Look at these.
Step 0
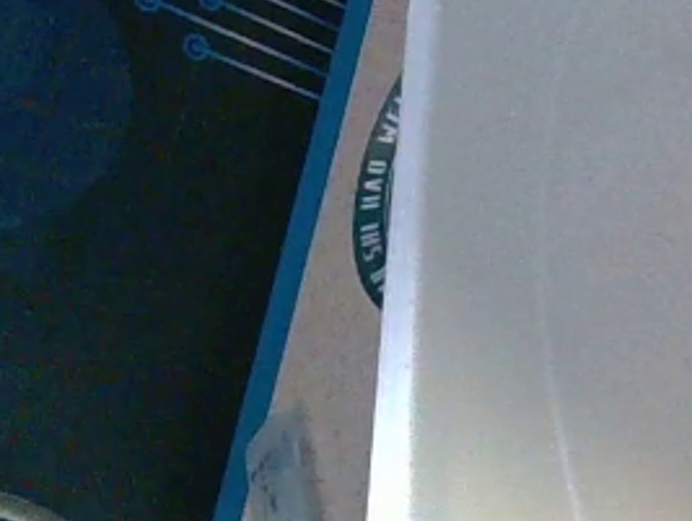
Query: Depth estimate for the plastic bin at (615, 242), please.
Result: 216 millimeters.
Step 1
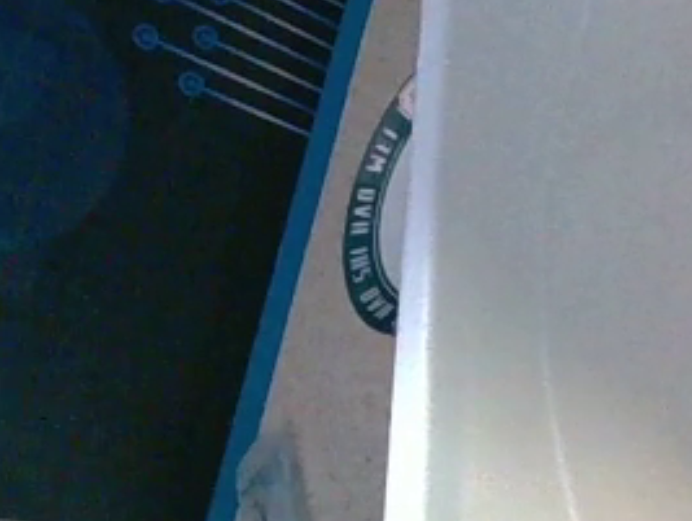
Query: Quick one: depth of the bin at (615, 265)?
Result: 246 millimeters.
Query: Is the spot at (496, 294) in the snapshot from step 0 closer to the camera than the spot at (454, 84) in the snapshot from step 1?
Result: Yes.
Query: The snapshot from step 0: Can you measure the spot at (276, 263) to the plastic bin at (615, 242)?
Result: 533 millimeters.
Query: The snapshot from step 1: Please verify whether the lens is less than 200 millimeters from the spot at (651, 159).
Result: No.
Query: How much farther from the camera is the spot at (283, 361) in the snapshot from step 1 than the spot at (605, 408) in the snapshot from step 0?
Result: 482 millimeters.
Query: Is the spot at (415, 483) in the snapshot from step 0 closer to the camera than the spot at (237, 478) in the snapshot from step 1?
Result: Yes.
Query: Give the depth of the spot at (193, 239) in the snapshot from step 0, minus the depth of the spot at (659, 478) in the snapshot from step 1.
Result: 481 millimeters.
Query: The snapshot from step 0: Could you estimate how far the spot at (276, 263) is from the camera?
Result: 739 millimeters.
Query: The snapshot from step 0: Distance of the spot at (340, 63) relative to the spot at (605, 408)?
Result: 574 millimeters.
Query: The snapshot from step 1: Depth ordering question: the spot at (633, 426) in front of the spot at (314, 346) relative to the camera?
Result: Yes.
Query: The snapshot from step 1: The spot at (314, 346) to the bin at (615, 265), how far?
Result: 417 millimeters.
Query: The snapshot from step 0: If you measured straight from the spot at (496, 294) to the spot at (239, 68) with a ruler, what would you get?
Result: 557 millimeters.
